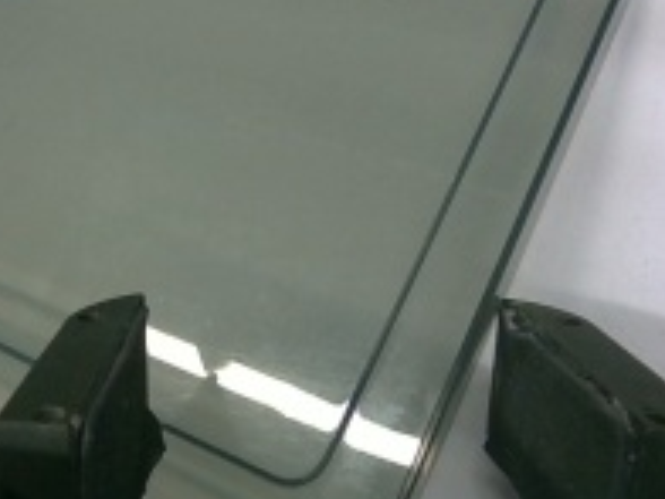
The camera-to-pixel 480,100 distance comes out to one hundred thirty-seven millimetres.
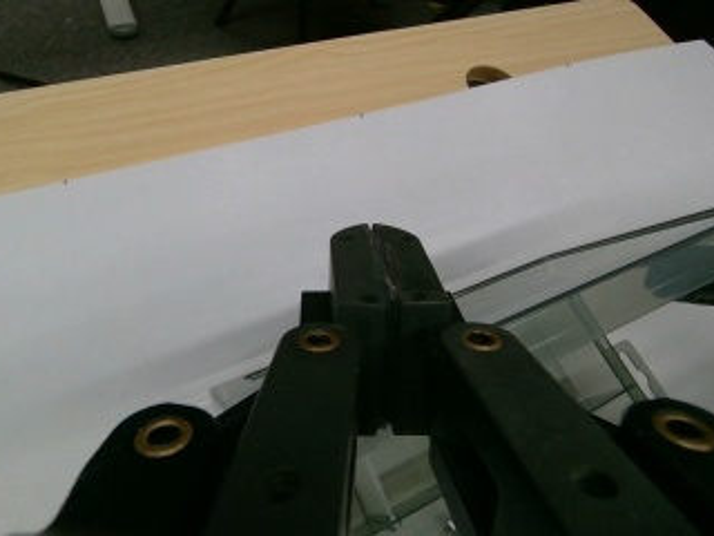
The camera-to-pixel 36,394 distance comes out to two hundred twenty-five millimetres.
